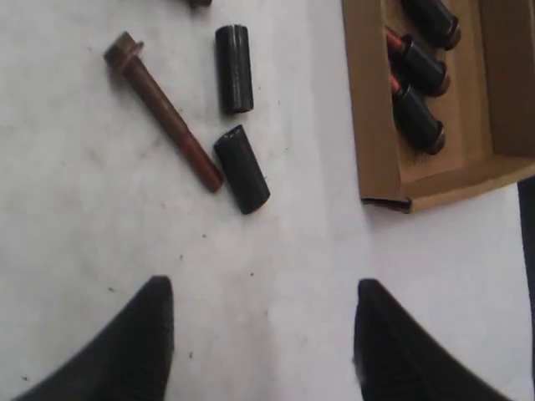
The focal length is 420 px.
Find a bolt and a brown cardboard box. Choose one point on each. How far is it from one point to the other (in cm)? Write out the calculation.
Bolt: pixel (121, 58), depth ≈ 18.3 cm
Brown cardboard box: pixel (486, 110), depth ≈ 32.3 cm
Difference across the image ≈ 22.9 cm
Depth difference = 32.3 - 18.3 = 14.0 cm
Straight-line distance = √(difference across the image² + depth difference²) = √(22.9² + 14.0²) = 26.8 cm
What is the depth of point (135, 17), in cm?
19.4
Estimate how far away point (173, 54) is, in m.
0.203
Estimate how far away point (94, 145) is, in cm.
18.7
